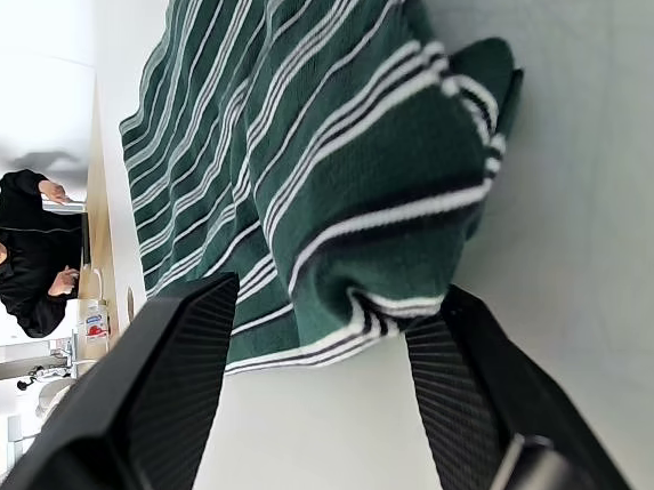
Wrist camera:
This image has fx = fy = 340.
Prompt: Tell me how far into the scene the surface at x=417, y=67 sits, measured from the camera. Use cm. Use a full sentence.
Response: The depth of the surface at x=417, y=67 is 8.0 cm.

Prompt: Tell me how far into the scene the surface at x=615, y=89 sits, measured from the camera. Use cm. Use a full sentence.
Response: The depth of the surface at x=615, y=89 is 6.7 cm.

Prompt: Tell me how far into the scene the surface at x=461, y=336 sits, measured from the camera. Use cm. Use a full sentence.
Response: The depth of the surface at x=461, y=336 is 6.4 cm.

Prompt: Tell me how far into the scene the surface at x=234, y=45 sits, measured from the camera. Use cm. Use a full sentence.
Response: The depth of the surface at x=234, y=45 is 17.2 cm.

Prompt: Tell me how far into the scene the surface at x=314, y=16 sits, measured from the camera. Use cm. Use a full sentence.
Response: The depth of the surface at x=314, y=16 is 11.3 cm.

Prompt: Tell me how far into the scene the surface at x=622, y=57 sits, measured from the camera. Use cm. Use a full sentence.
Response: The depth of the surface at x=622, y=57 is 6.6 cm.

